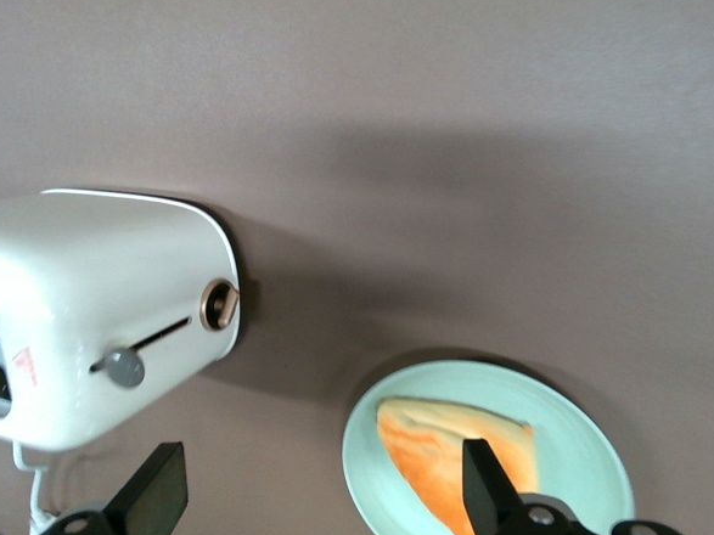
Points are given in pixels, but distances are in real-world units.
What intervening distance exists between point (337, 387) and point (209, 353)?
0.340 feet

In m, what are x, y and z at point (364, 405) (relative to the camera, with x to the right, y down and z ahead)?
(0.006, 0.104, 0.351)

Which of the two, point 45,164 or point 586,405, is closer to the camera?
point 586,405

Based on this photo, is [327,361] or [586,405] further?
[327,361]

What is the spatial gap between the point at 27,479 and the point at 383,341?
55.2 cm

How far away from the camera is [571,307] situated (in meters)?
0.29

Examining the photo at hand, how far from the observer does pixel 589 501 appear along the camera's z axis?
1.036ft

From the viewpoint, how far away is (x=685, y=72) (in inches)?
9.60

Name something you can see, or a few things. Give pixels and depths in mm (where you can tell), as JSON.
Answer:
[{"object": "pale green plate", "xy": [383, 469], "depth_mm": 376}, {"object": "toaster button", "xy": [124, 369], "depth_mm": 243}, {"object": "cream-white toaster", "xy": [85, 313], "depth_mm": 249}, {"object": "orange toast slice", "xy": [455, 451]}]

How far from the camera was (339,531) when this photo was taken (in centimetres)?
41.9

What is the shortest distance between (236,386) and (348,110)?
25.6 centimetres

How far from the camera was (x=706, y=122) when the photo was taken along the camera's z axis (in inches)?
9.68

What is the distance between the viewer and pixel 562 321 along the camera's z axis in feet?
0.98

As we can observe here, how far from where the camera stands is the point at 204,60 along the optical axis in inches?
13.52

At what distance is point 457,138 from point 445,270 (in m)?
0.09

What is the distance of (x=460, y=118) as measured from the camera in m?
0.29

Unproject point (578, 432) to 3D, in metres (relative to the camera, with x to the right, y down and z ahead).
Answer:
(0.146, 0.109, 0.304)

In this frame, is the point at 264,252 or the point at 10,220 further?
the point at 264,252
